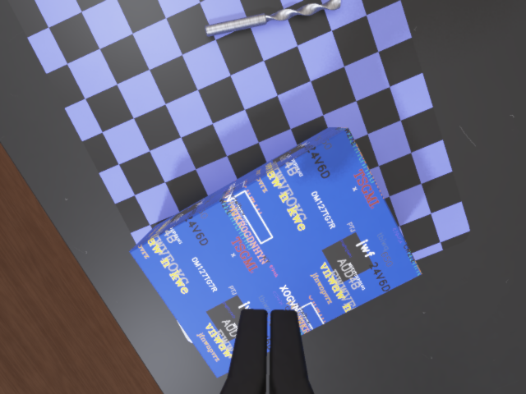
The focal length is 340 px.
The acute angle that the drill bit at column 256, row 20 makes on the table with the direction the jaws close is 12 deg.
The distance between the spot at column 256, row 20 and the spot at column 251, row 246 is 0.12 m.
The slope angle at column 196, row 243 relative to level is 0 deg.
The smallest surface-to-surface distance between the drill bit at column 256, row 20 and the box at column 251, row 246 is 0.06 m.
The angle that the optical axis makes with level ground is 78 deg.
